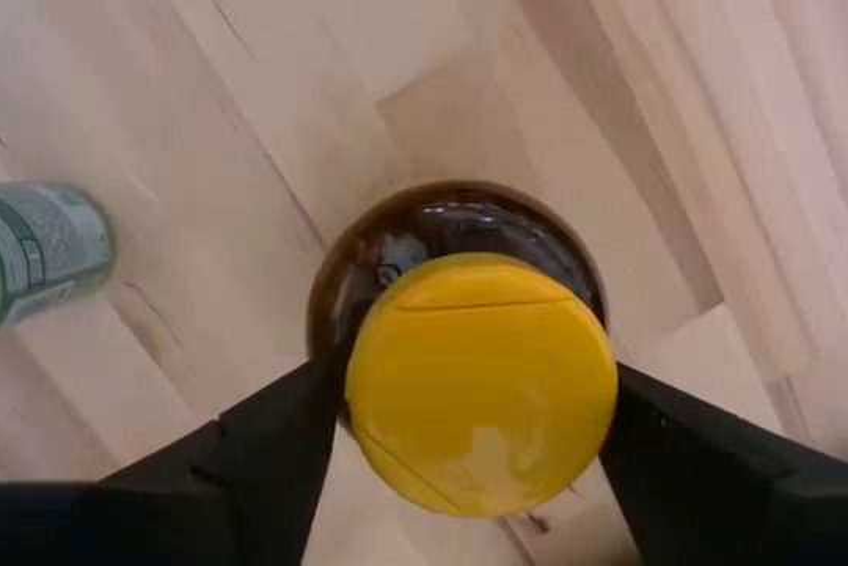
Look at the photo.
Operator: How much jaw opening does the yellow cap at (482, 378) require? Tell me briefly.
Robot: The yellow cap at (482, 378) has a width of 4.2cm.
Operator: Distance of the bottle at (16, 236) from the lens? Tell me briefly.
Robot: The bottle at (16, 236) is at a depth of 15.3cm.
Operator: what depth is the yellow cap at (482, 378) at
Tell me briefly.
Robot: The yellow cap at (482, 378) is at a depth of 7.8cm.
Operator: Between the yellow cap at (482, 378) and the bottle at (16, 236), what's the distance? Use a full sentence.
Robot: The direct distance between the yellow cap at (482, 378) and the bottle at (16, 236) works out to 15.5cm.
